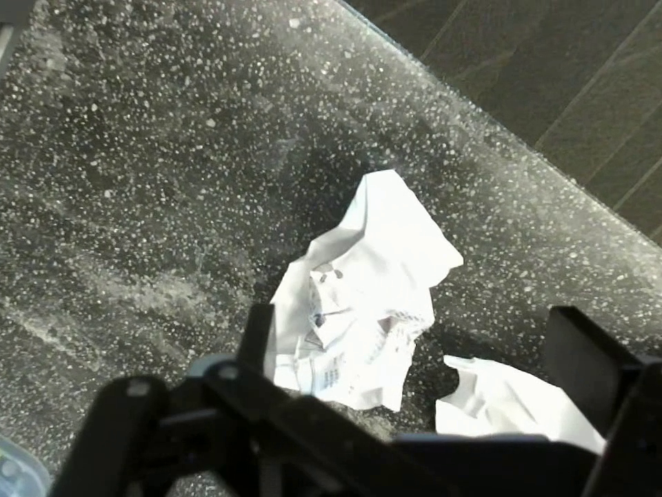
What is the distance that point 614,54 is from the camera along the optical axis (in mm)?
1043

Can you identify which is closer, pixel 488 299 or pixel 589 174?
pixel 488 299

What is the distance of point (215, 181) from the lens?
30.6 cm

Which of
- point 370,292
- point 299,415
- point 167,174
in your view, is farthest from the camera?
point 167,174

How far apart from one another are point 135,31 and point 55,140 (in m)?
0.084

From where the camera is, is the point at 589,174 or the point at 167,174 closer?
the point at 167,174

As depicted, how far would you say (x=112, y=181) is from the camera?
12.26 inches

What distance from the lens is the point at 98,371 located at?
1.160ft

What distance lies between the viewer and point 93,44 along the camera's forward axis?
28.8cm

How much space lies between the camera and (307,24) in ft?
0.906

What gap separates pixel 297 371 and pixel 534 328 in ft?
0.497

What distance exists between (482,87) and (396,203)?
906 millimetres

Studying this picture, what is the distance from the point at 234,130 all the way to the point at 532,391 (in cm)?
22.4

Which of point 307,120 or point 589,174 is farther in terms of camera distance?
point 589,174

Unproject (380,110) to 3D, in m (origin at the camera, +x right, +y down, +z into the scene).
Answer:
(0.028, -0.078, 0.286)

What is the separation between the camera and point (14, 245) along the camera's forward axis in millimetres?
330

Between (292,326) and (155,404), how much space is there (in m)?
0.194

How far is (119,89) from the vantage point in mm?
295

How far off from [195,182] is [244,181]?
31 mm

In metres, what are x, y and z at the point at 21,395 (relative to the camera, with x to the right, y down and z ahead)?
(-0.228, 0.108, 0.366)

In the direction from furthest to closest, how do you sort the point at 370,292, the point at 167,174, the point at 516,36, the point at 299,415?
the point at 516,36, the point at 167,174, the point at 370,292, the point at 299,415

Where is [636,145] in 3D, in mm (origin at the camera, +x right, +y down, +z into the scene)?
(645, -218, 1090)

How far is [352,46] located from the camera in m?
0.278
